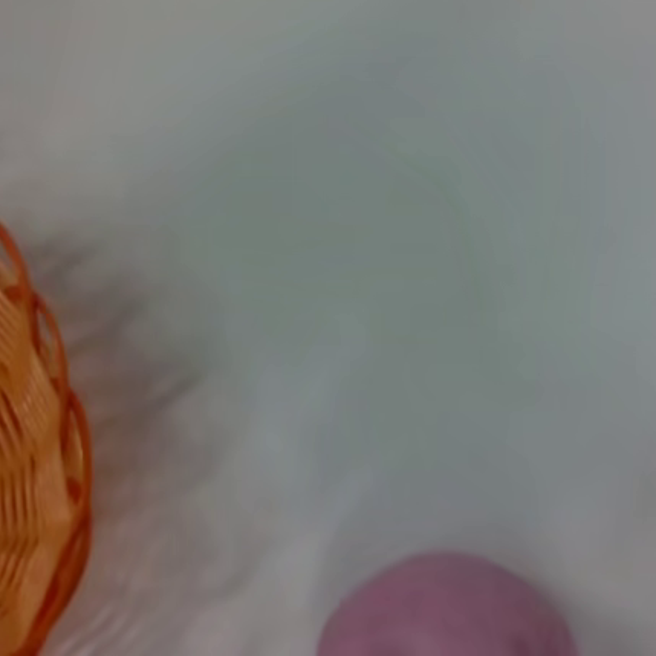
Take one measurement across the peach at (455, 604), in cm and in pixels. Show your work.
Real size ≈ 5.6 cm
Edges: (340, 604), (552, 604)
Size in pixels = 552 - 340 = 212 px
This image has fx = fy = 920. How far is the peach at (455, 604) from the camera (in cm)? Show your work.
Depth = focal length * real size / size in pixels = 920 * 5.6 / 212 = 24.3 cm
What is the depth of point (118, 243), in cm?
30.8
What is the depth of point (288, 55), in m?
0.338
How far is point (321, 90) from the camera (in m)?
0.330
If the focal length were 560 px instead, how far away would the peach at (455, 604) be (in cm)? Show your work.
Depth = focal length * real size / size in pixels = 560 * 5.6 / 212 = 14.8 cm
